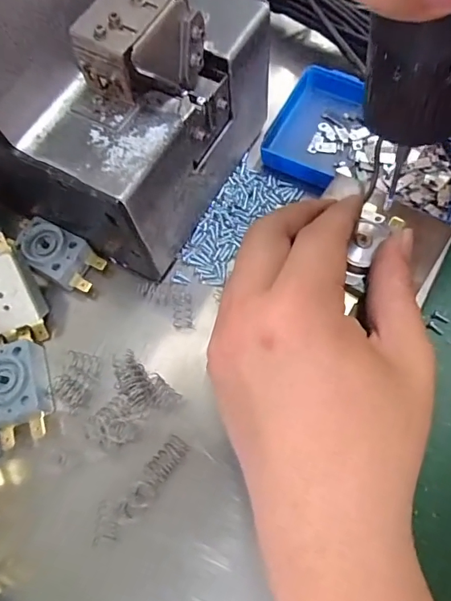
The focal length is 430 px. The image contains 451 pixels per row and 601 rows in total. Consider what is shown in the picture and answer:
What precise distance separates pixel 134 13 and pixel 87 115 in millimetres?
42

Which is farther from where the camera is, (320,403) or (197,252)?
(197,252)

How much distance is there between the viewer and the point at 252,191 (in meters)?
0.248

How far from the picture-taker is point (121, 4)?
16.4cm

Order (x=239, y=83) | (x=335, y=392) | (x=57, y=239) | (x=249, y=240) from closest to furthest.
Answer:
1. (x=335, y=392)
2. (x=249, y=240)
3. (x=239, y=83)
4. (x=57, y=239)

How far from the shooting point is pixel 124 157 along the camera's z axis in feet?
0.555

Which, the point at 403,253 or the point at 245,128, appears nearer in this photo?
the point at 403,253

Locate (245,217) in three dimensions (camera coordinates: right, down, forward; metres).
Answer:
(0.011, -0.047, 0.242)

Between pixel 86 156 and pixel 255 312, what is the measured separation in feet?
0.308

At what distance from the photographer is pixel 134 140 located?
0.172 meters

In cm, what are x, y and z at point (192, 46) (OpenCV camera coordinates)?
(-1.4, -10.6, 17.9)

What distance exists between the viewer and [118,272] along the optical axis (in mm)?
249

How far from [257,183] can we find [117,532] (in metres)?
0.195

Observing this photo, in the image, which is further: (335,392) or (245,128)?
(245,128)

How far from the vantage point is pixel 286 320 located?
140 mm

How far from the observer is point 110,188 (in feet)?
0.540

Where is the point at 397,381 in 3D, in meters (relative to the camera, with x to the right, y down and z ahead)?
(0.060, 0.028, 0.147)

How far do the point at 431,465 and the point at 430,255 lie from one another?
0.105m

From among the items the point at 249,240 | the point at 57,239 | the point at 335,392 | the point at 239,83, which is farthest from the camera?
the point at 57,239

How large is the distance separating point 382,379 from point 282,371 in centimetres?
3.4

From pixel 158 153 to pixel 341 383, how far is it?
0.112 meters

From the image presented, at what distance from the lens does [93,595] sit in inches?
7.44

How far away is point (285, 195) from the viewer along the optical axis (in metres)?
0.248
